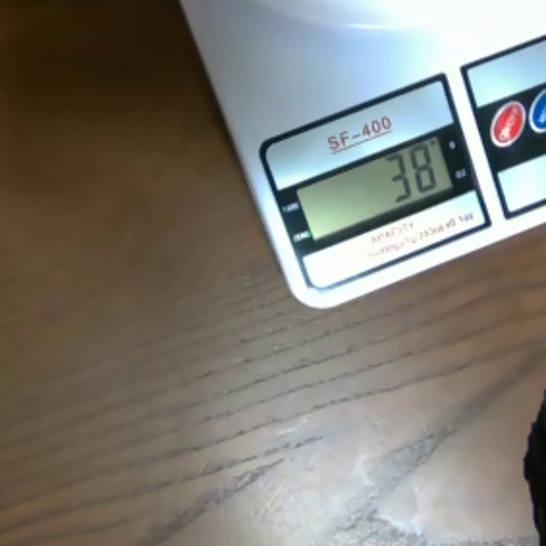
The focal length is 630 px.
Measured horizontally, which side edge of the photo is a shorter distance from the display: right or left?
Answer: Right.
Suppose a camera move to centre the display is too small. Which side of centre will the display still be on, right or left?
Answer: Right.
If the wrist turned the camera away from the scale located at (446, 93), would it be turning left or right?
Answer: Left.
